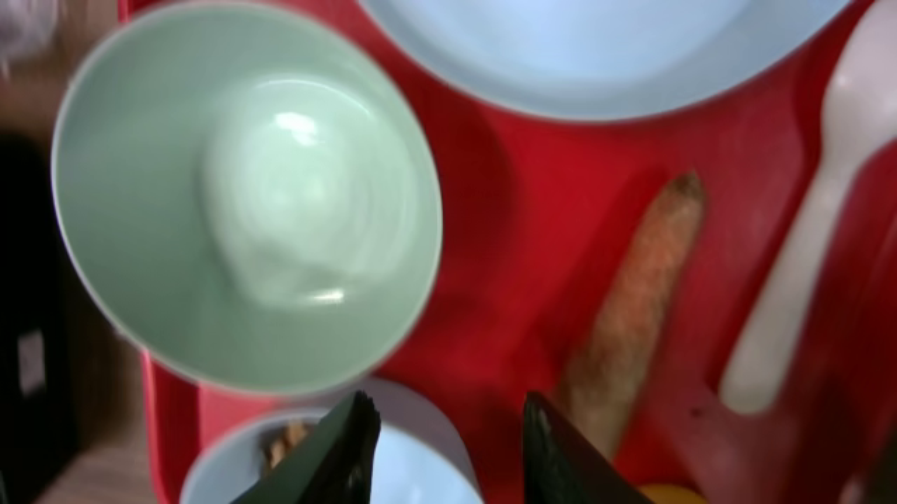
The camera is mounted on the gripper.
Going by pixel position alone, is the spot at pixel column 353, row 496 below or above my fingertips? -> Below.
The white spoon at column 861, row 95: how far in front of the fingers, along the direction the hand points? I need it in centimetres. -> 9 cm.
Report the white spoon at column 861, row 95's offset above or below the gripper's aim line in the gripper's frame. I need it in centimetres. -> 5 cm up.
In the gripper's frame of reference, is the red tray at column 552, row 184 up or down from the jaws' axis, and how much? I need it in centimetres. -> 2 cm up.
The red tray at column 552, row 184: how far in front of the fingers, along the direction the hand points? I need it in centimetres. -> 9 cm.
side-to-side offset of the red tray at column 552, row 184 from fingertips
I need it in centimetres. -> 4 cm to the right.
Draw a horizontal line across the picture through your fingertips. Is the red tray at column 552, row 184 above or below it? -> Above.
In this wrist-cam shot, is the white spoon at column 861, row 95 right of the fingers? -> Yes.
